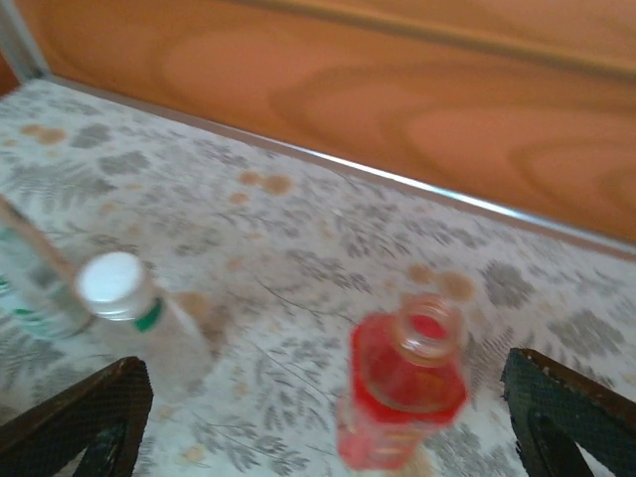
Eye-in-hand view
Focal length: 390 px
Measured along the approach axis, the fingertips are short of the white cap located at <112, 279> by 13 centimeters.
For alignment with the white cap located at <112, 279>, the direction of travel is left.
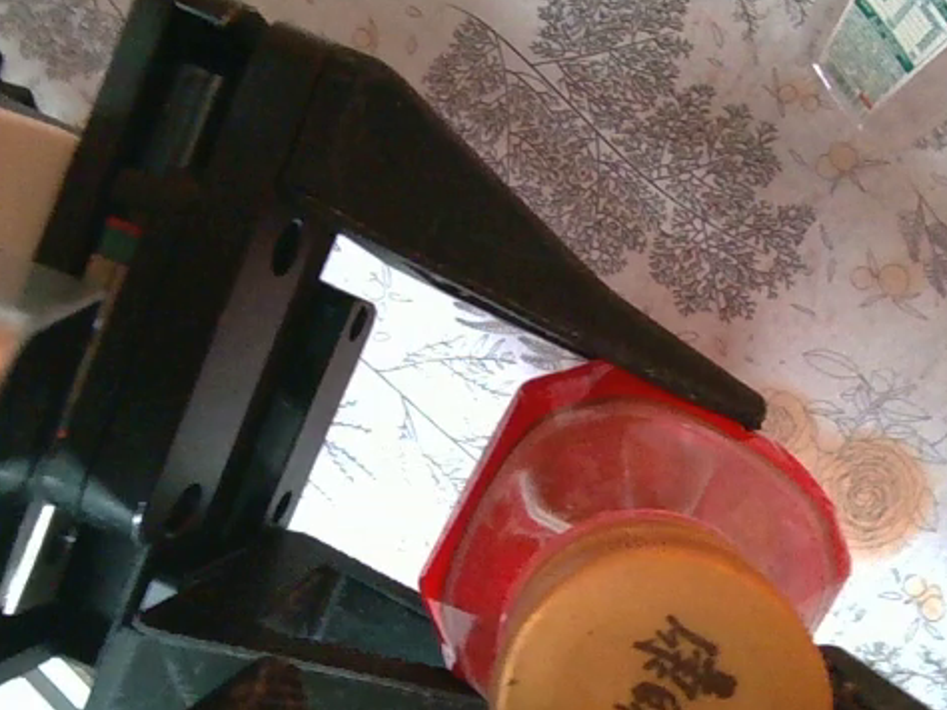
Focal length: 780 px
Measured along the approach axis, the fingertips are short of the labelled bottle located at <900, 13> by 17 centimeters.
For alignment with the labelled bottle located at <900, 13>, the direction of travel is right.
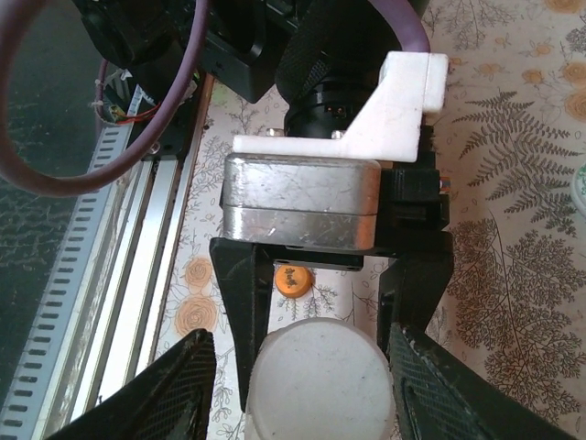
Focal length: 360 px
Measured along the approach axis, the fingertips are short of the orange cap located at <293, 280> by 18 centimeters.
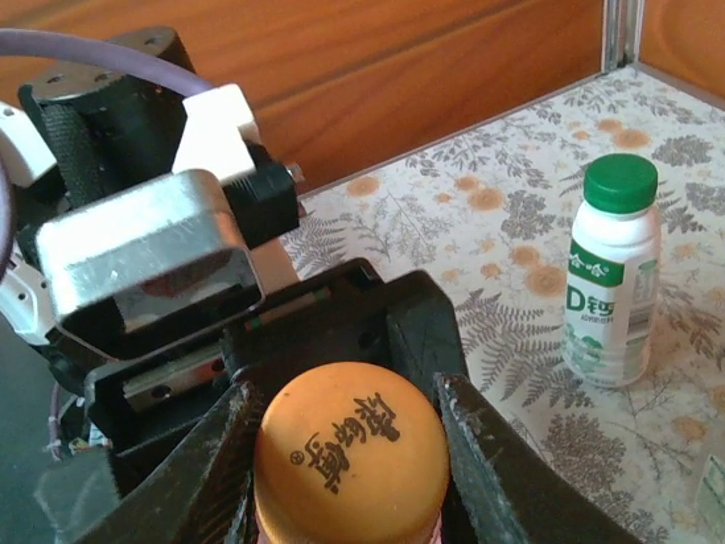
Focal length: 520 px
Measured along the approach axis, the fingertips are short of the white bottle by 22 centimeters.
